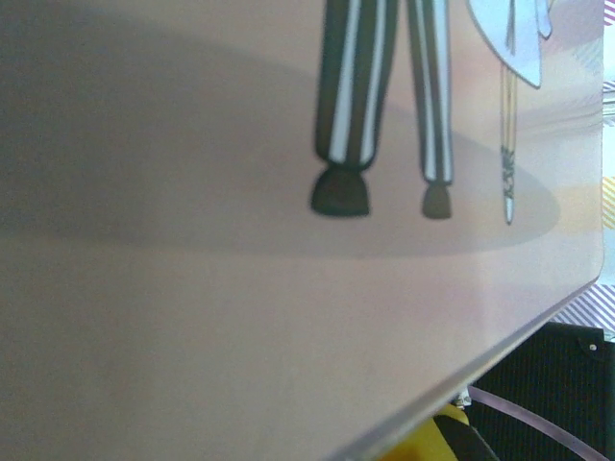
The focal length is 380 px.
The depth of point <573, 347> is 42 cm.
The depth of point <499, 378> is 44 cm.
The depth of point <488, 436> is 42 cm.
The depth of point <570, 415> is 40 cm.
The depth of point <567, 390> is 41 cm.
